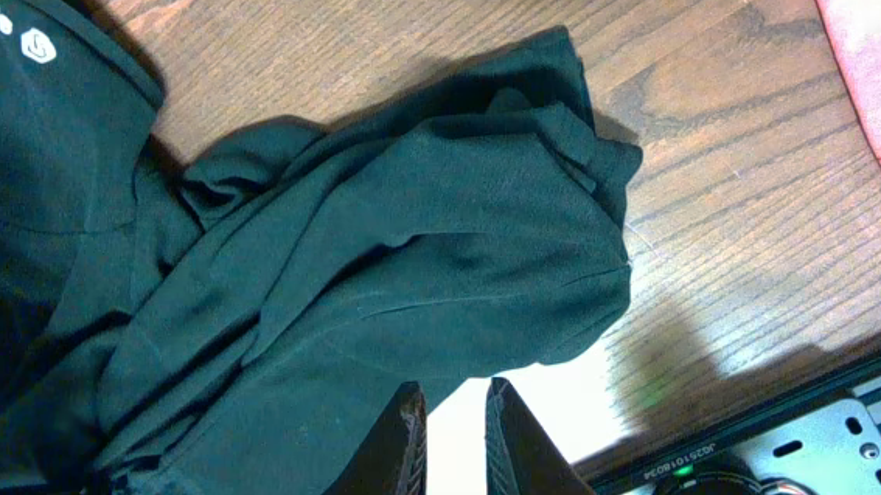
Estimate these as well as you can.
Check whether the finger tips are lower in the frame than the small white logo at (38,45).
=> Yes
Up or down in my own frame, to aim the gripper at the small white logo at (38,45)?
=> Up
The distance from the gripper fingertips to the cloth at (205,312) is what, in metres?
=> About 0.273 metres
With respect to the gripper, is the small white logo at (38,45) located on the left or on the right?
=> Left
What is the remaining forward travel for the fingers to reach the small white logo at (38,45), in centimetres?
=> About 24.0 centimetres
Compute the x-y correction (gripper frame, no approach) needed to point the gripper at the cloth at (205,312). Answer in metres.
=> 0.158 metres to the left, then 0.106 metres down
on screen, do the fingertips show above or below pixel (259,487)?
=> Above
